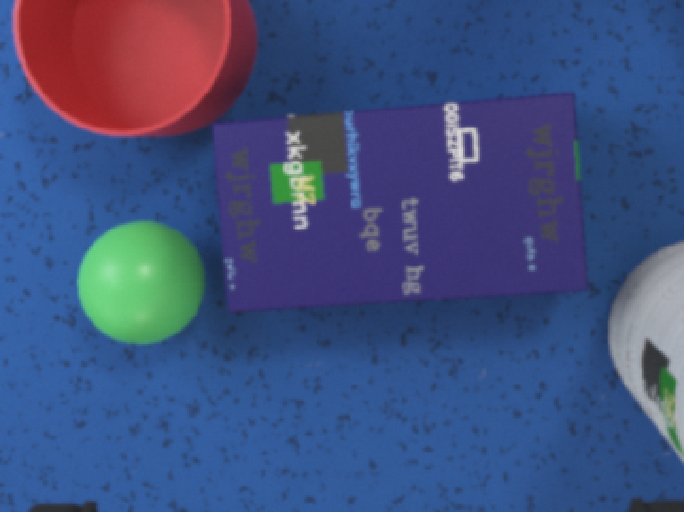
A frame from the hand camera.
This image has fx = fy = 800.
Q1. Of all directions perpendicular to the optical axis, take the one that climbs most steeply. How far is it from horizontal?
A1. 11°

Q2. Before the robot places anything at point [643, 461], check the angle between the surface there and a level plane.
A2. 0°

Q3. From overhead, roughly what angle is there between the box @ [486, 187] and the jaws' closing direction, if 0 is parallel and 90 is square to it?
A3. 4°

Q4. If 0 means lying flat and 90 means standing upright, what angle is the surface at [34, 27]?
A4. 90°

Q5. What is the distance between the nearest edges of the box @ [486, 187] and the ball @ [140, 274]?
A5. 0.014 m

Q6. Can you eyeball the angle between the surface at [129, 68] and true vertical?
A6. 90°

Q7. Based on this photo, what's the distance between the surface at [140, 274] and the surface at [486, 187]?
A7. 0.115 m

